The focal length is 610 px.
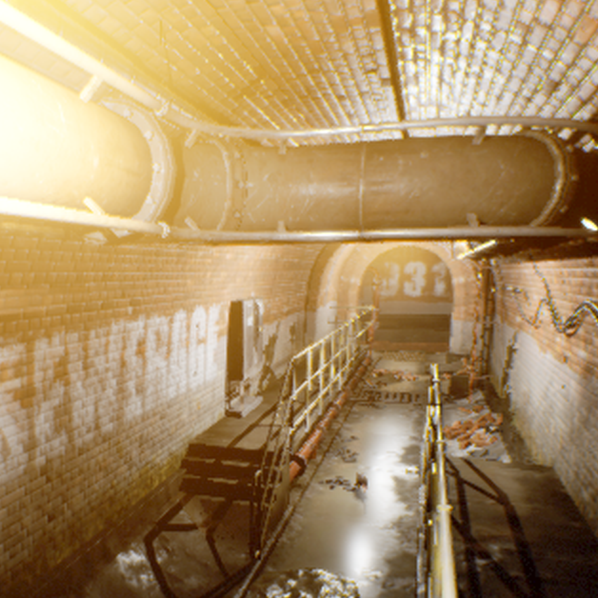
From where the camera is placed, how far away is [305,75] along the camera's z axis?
15.4 ft

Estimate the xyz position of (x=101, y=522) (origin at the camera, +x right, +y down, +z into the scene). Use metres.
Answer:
(-2.06, 2.34, 5.85)

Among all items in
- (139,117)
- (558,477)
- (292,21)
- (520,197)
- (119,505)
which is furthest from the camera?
(558,477)

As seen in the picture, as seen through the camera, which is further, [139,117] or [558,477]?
[558,477]

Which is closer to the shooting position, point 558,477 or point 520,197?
point 520,197

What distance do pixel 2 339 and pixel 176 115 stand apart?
2.50 metres

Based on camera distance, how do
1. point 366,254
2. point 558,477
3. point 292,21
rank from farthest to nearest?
1. point 366,254
2. point 558,477
3. point 292,21

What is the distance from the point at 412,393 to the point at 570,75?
46.8 ft

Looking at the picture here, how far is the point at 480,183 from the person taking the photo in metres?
3.25

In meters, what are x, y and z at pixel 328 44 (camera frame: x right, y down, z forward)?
(0.13, -1.52, 4.13)

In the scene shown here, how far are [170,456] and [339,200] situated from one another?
17.7 ft

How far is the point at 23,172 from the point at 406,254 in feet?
118

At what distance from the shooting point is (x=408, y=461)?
11.2m

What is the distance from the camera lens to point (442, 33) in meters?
4.18

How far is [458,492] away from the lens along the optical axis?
6858 millimetres

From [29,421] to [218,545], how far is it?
3.18 m

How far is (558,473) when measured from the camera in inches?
296

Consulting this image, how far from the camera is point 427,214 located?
3301 millimetres

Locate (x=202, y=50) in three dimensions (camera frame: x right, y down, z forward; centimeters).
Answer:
(-67, -157, 419)

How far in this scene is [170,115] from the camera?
2722 mm

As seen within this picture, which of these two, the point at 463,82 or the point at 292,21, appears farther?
the point at 463,82

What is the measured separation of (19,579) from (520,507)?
4.96 meters

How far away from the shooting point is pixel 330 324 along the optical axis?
21.6 metres
